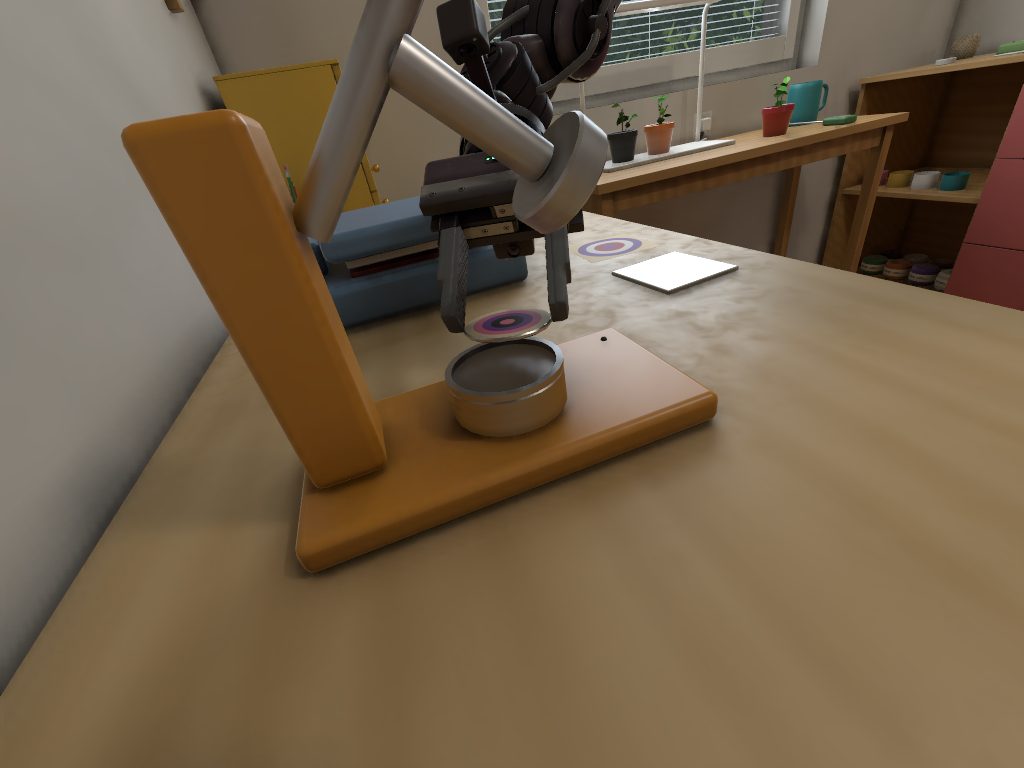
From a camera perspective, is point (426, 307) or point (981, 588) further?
point (426, 307)

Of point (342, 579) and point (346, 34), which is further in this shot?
point (346, 34)

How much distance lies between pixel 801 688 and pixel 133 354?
1.609 ft

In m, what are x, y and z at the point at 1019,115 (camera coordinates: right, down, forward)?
(1.511, -0.799, 1.261)

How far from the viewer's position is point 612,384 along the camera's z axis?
26.8 cm

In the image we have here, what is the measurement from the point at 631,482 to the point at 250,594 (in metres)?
0.195

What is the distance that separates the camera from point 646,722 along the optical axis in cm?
13.6

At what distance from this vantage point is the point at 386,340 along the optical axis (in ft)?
1.451

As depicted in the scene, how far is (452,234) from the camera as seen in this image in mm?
290

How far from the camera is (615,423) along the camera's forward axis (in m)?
0.235

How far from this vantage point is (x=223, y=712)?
6.29 inches

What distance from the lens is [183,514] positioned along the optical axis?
0.260 m

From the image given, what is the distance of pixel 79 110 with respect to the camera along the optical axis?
0.401 m

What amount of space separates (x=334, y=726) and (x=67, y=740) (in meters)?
0.107

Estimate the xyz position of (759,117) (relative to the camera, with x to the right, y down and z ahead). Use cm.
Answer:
(92.9, -100.0, 159.0)

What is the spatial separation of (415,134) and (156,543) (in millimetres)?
1304

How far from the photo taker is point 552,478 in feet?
0.748

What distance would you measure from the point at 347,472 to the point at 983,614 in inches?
10.40

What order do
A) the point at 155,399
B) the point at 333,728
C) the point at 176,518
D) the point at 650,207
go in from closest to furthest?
1. the point at 333,728
2. the point at 176,518
3. the point at 155,399
4. the point at 650,207

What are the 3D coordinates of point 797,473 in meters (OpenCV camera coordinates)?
(0.142, 0.045, 0.211)

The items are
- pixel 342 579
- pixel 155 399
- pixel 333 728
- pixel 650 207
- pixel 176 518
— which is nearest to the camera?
pixel 333 728

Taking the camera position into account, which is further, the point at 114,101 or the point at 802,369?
the point at 114,101
